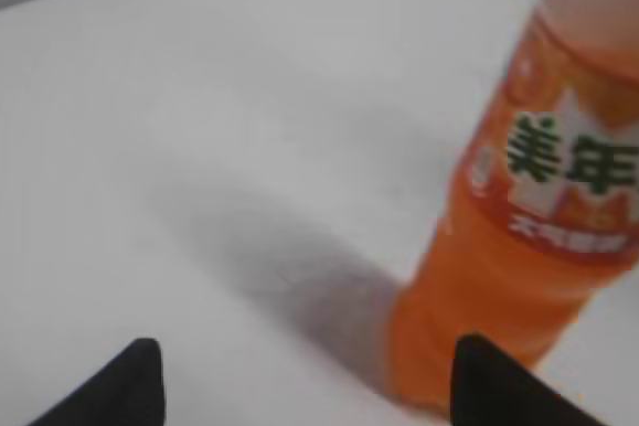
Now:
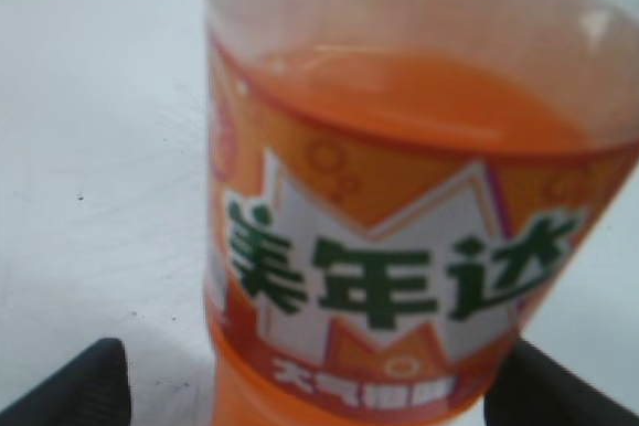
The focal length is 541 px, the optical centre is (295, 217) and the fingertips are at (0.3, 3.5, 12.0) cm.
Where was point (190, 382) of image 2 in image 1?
[366, 279]
